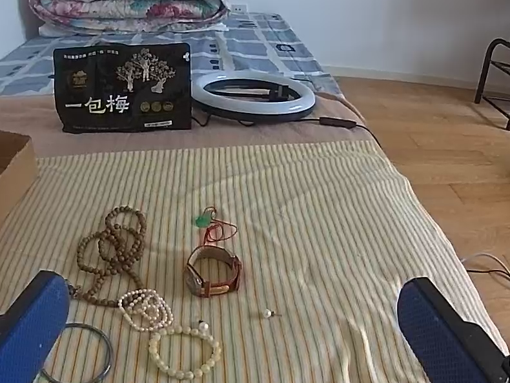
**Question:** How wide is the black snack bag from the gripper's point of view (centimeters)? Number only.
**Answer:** 15

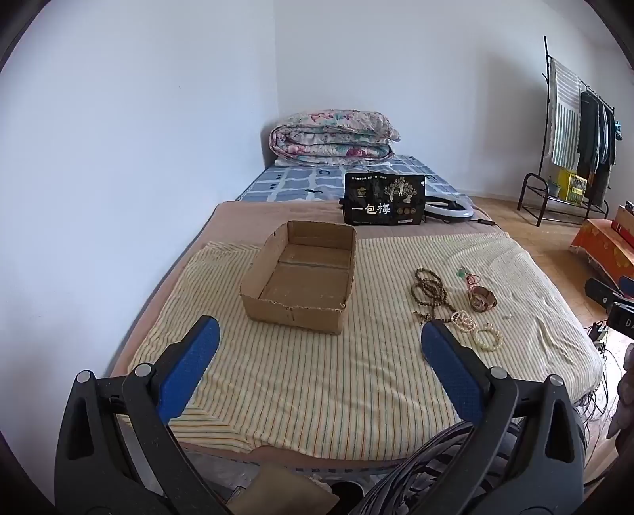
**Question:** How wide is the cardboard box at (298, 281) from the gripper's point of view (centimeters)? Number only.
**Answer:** 19

